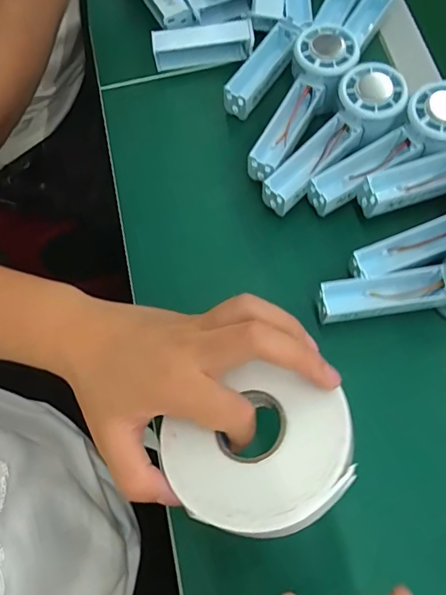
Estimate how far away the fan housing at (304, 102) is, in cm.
42.0
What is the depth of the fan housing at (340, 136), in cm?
40.4
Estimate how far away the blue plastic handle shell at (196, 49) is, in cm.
47.1
